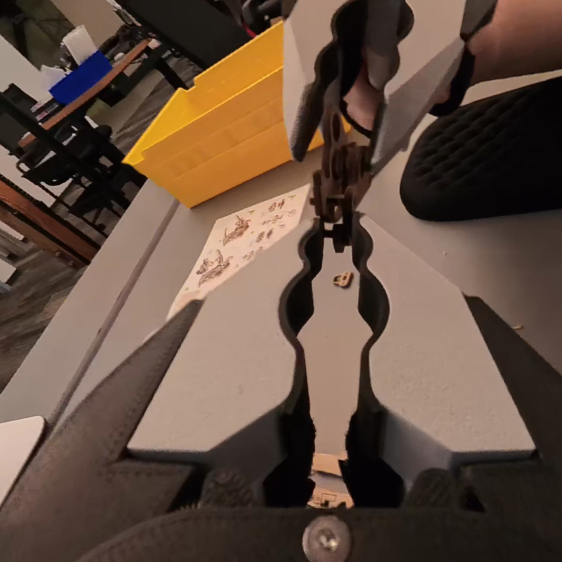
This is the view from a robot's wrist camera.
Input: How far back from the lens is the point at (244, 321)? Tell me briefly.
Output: Somewhere near 9.2 cm.
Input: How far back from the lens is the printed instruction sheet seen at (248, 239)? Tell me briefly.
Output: Somewhere near 44.5 cm.
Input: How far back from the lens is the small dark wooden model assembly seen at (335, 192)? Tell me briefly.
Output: Somewhere near 13.9 cm.
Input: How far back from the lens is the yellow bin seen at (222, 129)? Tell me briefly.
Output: Somewhere near 48.2 cm.
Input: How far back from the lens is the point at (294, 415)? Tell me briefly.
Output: Somewhere near 7.3 cm.
